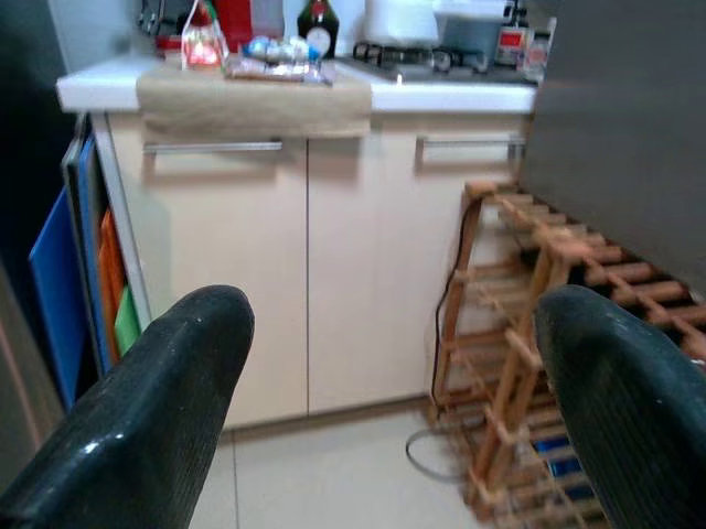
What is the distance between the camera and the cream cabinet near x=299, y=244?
79.2 centimetres from the camera.
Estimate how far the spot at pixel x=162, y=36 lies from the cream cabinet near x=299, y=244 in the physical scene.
My estimate is 50.0 centimetres.
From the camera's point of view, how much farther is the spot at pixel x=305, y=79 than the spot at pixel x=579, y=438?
57.6 centimetres farther.
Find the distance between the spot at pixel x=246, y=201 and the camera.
72.6 centimetres, roughly.
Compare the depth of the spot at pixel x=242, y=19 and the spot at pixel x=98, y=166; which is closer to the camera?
Pretty sure it's the spot at pixel x=98, y=166.
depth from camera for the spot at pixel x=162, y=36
86.9 centimetres, roughly.
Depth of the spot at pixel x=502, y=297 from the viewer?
I'd estimate 82.4 centimetres.
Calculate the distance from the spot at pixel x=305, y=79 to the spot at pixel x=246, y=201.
Around 20.9 centimetres.
